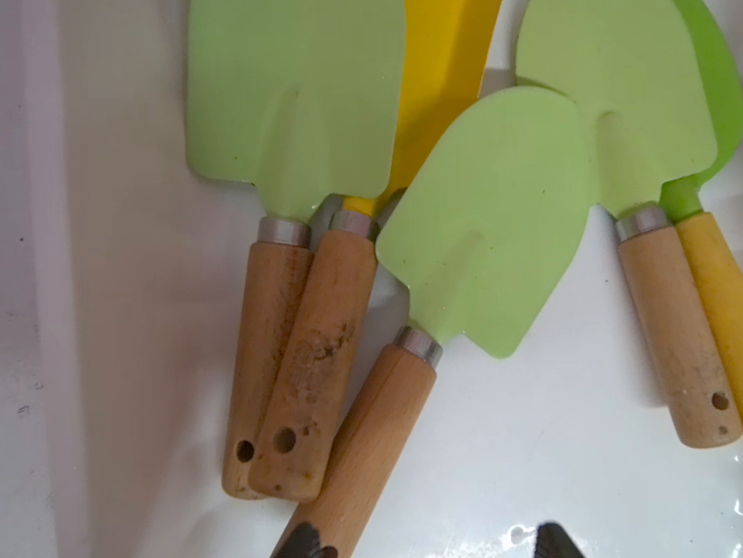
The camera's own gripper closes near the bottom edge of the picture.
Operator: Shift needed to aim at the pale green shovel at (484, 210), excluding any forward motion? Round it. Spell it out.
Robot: two centimetres right, three centimetres up
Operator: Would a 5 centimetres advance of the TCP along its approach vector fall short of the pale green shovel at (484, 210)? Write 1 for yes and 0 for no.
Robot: 1
